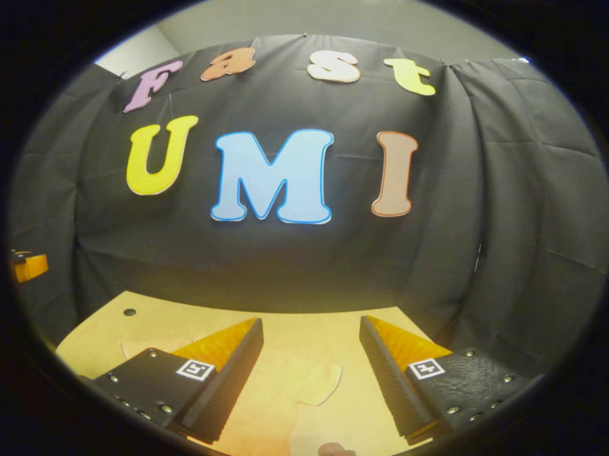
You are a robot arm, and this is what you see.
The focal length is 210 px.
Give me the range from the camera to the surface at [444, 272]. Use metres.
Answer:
0.623 m
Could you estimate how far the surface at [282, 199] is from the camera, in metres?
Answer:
0.654 m
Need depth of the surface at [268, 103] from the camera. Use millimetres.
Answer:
627 mm
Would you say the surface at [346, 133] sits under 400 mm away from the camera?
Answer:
No
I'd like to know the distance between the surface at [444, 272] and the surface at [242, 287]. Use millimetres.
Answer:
759 mm
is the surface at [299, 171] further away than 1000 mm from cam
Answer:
No
